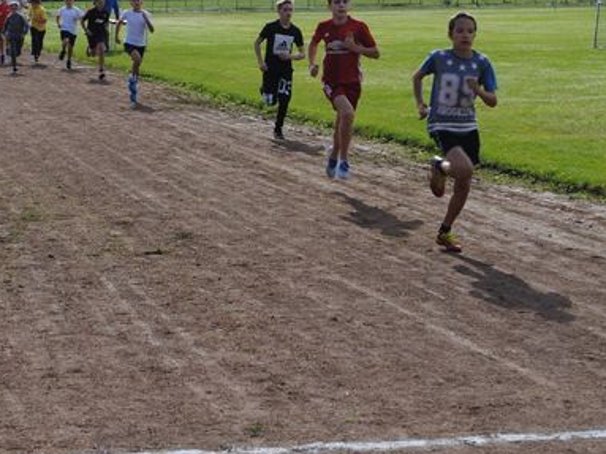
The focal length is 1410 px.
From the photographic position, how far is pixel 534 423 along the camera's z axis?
674cm

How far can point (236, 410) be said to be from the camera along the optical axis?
22.7 ft

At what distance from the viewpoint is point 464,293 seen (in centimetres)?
953

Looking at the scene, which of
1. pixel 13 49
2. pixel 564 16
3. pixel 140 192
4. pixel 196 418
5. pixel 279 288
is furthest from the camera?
pixel 564 16

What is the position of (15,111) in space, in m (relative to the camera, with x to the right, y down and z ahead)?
(-4.51, -1.81, 22.00)

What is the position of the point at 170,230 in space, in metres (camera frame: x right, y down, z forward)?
(-1.10, 0.03, 11.71)

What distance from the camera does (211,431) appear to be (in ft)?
21.6

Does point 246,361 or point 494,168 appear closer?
point 246,361

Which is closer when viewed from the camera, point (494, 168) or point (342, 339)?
point (342, 339)

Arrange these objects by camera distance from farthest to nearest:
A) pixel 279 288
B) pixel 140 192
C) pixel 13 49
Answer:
pixel 13 49, pixel 140 192, pixel 279 288

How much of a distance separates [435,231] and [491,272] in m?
1.72

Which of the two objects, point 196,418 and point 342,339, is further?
point 342,339

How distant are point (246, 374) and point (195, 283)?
89.4 inches

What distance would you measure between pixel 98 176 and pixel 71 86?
1287cm

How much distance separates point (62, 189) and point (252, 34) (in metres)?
33.3

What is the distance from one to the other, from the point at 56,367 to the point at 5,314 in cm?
134

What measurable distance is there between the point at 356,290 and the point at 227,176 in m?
5.59

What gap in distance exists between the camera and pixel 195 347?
8083 mm

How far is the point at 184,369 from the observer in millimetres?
7620

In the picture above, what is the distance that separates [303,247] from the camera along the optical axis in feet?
36.3

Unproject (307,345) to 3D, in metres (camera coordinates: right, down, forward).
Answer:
(0.03, 0.68, 8.13)

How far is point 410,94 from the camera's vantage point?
23874mm

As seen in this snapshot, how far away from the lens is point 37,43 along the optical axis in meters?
34.6
